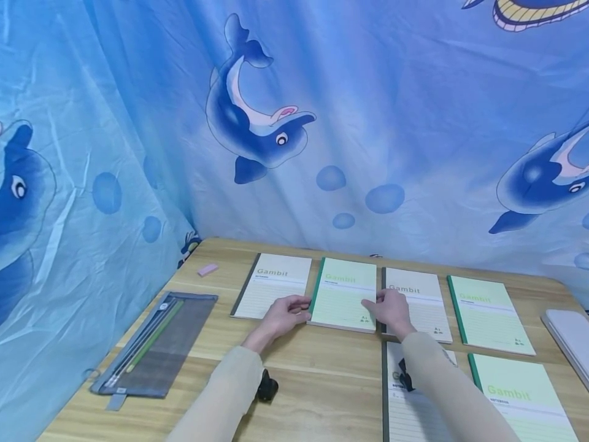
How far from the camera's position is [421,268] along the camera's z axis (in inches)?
28.71

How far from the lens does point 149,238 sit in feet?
2.066

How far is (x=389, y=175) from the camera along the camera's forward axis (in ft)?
1.922

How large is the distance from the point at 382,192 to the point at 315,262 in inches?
10.81

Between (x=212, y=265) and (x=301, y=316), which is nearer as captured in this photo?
(x=301, y=316)

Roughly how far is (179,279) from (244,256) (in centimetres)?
16.1

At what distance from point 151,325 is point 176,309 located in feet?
0.176

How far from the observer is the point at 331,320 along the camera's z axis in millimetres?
593

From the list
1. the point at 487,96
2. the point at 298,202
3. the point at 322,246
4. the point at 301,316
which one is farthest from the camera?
the point at 322,246

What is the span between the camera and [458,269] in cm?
72.0

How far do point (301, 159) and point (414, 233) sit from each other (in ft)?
1.123

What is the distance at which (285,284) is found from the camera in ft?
2.311

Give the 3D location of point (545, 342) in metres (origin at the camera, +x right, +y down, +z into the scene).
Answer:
(0.531, 0.288, 0.534)

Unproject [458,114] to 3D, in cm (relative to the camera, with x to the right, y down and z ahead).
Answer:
(27.7, -20.2, 44.8)

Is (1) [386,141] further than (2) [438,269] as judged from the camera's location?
No

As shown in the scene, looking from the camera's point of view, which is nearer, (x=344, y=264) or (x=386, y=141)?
(x=386, y=141)

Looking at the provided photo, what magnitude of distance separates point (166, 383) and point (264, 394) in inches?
6.86

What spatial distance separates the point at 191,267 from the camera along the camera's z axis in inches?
29.88

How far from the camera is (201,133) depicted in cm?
63.4

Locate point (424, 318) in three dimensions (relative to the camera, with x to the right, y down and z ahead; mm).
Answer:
(285, 241, 595)

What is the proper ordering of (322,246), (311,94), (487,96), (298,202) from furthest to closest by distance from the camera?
(322,246)
(298,202)
(311,94)
(487,96)

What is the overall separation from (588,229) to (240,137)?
80.7 cm

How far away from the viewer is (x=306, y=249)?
817mm
